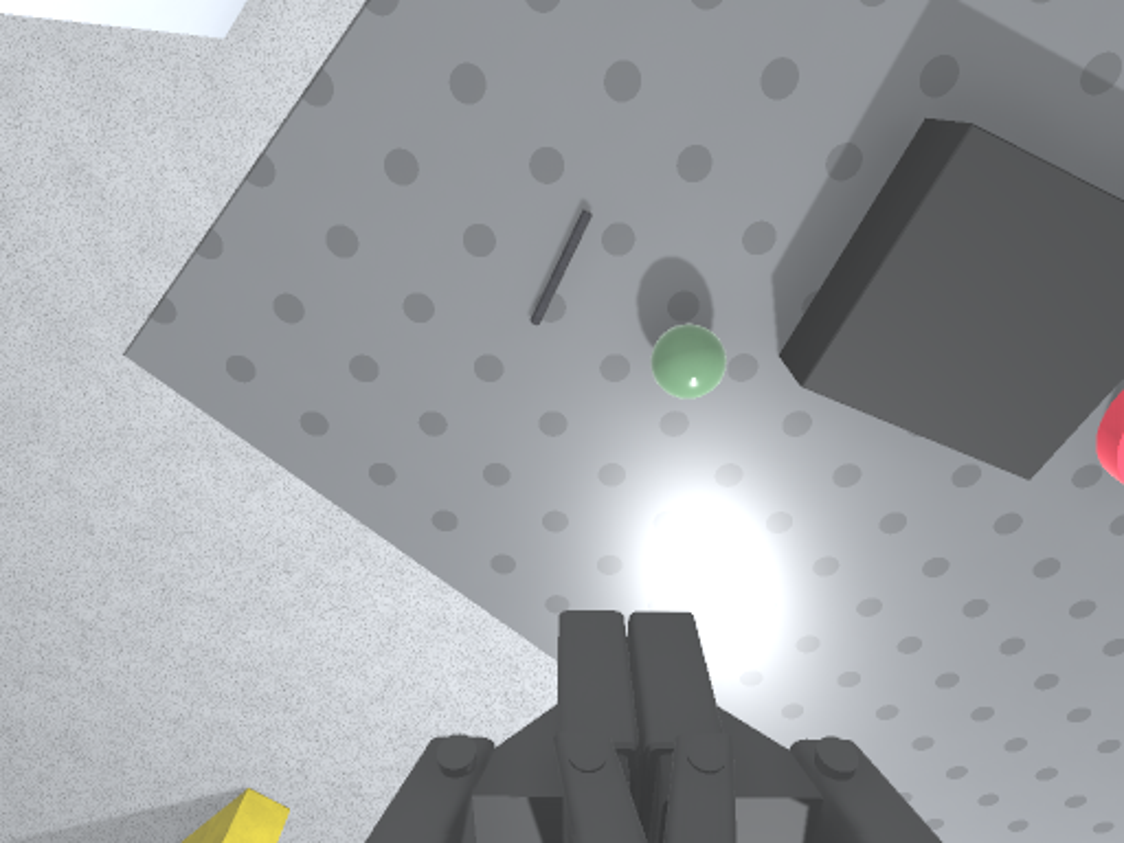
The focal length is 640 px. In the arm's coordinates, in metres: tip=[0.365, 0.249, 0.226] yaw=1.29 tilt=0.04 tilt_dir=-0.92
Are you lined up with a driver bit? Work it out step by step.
Driver bit: at (560, 266)
Spot straight below the gripper: (594, 255)
Error right in the image ≈ -0.017 m
Error up in the image ≈ -0.005 m
Image right, in the arm's axes = (cos(yaw), sin(yaw)) = (cos(1.29), sin(1.29)) = (0.277, 0.961)
Image up, in the arm's axes = (-sin(yaw), cos(yaw)) = (-0.961, 0.277)
Move = error right × image right + error up × image up = -0.017 × (0.277, 0.961) + (-0.005) × (-0.961, 0.277) = (0.000, -0.018) m
Goal = tip + move = (0.365, 0.249) + (0.000, -0.018) = (0.365, 0.231) m
Length of the move = √(0.000² + (-0.018)²) = 0.018 m
Lined up (within 0.02 m)? 0.018 < 0.02, so yes
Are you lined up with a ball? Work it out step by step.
Ball: at (688, 361)
Spot straight below the gripper: (594, 255)
Error right in the image ≈ 0.049 m
Error up in the image ≈ -0.043 m
Image right, in the arm's axes = (cos(yaw), sin(yaw)) = (cos(1.29), sin(1.29)) = (0.277, 0.961)
Image up, in the arm's axes = (-sin(yaw), cos(yaw)) = (-0.961, 0.277)
Move = error right × image right + error up × image up = 0.049 × (0.277, 0.961) + (-0.043) × (-0.961, 0.277) = (0.055, 0.035) m
Goal = tip + move = (0.365, 0.249) + (0.055, 0.035) = (0.420, 0.284) m
Length of the move = √(0.055² + 0.035²) = 0.065 m
Lined up (within 0.02 m)? 0.065 ≥ 0.02, so no
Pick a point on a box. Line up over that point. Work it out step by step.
Box: at (973, 301)
Spot straight below the gripper: (594, 255)
Error right in the image ≈ 0.178 m
Error up in the image ≈ -0.009 m
Image right, in the arm's axes = (cos(yaw), sin(yaw)) = (cos(1.29), sin(1.29)) = (0.277, 0.961)
Image up, in the arm's axes = (-sin(yaw), cos(yaw)) = (-0.961, 0.277)
Move = error right × image right + error up × image up = 0.178 × (0.277, 0.961) + (-0.009) × (-0.961, 0.277) = (0.058, 0.169) m
Goal = tip + move = (0.365, 0.249) + (0.058, 0.169) = (0.423, 0.418) m
Length of the move = √(0.058² + 0.169²) = 0.179 m
Lined up to begin with (within 0.02 m)? 0.179 ≥ 0.02, so no
